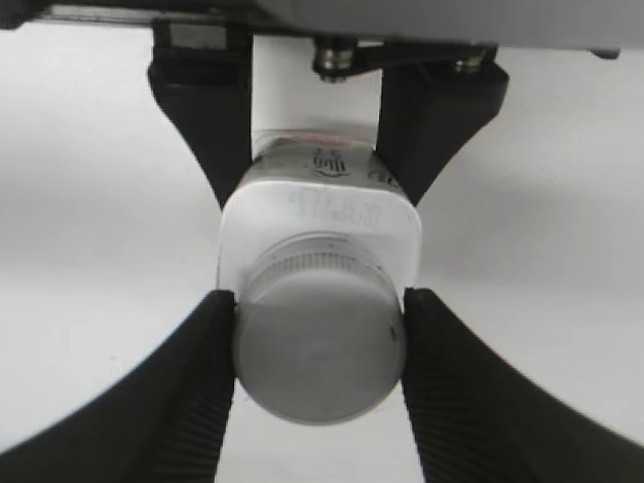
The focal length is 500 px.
does the camera sit more than 5.4 cm from the round white ribbed cap seen at [318, 355]
A: No
B: Yes
B
Give the depth of the spot at [622, 222] relative to the camera.
A: 12.8 cm
B: 24.1 cm
B
The spot at [438, 181] — depth?
A: 36.5 cm
B: 23.0 cm
B
The spot at [109, 266] is how far from the camera?
A: 23.0 cm
B: 50.0 cm
A
Can you tell how far the spot at [129, 17] is from the camera?
A: 24.0 cm
B: 12.4 cm
B
how about the spot at [636, 453], is it farther than 5 cm from the camera
A: No
B: Yes
B
